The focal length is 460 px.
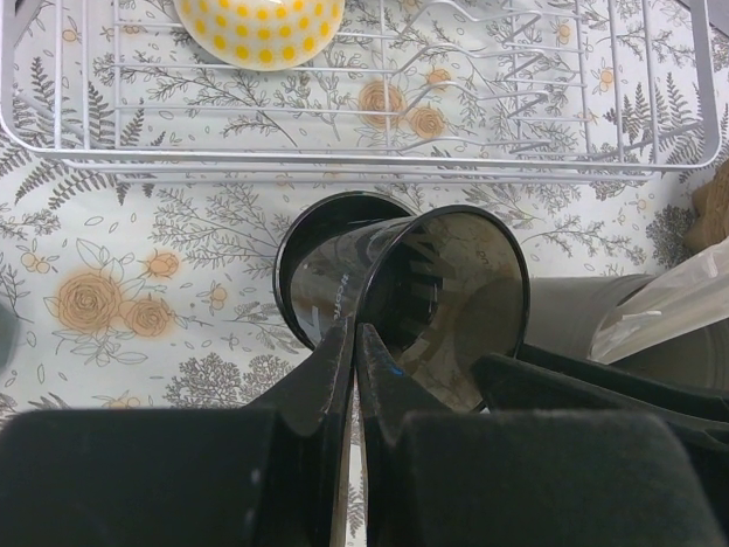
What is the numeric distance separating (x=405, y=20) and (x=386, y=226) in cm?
27.7

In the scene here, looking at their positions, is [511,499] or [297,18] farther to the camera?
[297,18]

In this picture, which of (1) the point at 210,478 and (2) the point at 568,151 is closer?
(1) the point at 210,478

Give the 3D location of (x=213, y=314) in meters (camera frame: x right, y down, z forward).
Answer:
(-0.112, 0.031, 0.337)

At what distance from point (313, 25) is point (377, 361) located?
288 mm

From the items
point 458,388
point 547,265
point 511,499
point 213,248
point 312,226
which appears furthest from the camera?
point 547,265

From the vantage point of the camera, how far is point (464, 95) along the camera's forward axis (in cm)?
38.9

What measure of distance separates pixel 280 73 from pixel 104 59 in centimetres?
12.6

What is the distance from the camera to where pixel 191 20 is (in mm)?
313

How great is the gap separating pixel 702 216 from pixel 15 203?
1.815 feet

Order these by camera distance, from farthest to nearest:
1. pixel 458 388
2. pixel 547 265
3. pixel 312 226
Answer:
pixel 547 265 → pixel 312 226 → pixel 458 388

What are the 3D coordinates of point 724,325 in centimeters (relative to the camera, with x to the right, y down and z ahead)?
(20.4, 2.9, 25.8)

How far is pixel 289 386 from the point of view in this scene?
3.53 inches

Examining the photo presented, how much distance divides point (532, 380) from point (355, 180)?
0.24 m

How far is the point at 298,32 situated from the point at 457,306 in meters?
0.22

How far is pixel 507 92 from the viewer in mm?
398

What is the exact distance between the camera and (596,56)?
42.1 cm

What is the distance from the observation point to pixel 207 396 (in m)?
0.34

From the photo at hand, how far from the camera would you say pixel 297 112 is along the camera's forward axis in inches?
14.00

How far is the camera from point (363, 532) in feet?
1.18

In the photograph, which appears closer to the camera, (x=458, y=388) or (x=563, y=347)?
(x=458, y=388)

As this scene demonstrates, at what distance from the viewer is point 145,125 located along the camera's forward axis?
0.33 m

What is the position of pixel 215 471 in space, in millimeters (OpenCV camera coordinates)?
(-10, 13, 30)
